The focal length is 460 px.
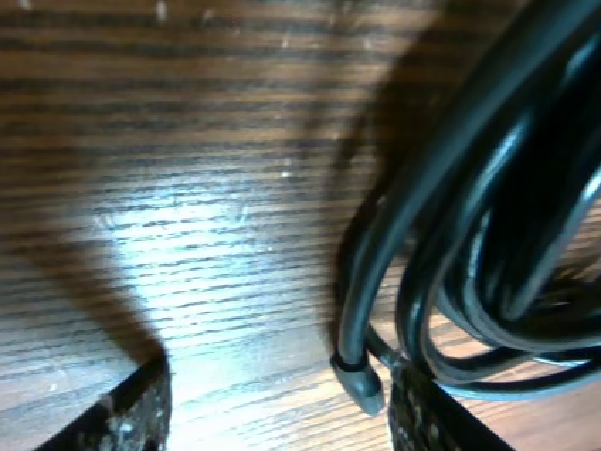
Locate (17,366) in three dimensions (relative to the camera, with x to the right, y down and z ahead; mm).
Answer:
(-51, 25, 81)

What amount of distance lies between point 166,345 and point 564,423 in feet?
0.703

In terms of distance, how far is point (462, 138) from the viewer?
6.2 cm

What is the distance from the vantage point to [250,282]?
8.5 centimetres

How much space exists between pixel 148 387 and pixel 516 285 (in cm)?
6.5

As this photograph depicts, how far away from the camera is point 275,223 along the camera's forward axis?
77 mm

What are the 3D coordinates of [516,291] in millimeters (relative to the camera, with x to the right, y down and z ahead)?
(37, 11, 80)

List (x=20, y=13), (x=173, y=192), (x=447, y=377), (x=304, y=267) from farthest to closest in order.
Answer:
(x=447, y=377), (x=304, y=267), (x=173, y=192), (x=20, y=13)

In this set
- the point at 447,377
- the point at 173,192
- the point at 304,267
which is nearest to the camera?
the point at 173,192

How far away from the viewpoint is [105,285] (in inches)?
2.94

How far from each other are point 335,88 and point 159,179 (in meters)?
0.028

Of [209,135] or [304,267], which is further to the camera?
[304,267]

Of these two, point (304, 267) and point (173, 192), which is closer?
point (173, 192)

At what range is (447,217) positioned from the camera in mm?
73

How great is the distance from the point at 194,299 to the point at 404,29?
0.185ft

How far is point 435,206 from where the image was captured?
75mm

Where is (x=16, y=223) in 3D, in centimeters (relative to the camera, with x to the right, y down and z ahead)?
(-3.9, 0.0, 6.2)

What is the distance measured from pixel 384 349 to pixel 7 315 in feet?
0.254

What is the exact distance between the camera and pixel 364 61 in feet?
0.204

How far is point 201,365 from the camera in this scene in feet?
0.322

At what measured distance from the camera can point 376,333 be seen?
4.26 inches

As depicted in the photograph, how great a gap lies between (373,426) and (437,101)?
117mm

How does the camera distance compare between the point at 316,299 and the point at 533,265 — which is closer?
the point at 533,265
